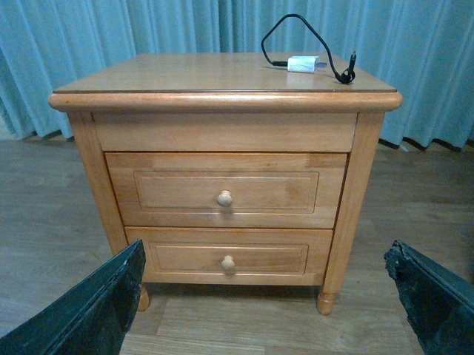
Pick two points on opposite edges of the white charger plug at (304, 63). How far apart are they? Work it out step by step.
Actual span ≈ 4.5 cm
Endpoints: (287, 62), (316, 64)
Span in the image = √((316 - 287)² + (64 - 62)²) = 29 px
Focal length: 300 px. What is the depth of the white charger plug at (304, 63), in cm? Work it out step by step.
Depth = focal length · actual span / span in the image = 300 · 4.5 / 29 = 46.6 cm
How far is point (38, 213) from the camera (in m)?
0.968
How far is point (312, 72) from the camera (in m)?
0.471
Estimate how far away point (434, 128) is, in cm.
127.6
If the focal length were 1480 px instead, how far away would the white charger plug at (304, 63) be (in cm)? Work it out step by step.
Depth = focal length · actual span / span in the image = 1480 · 4.5 / 29 = 229.7 cm
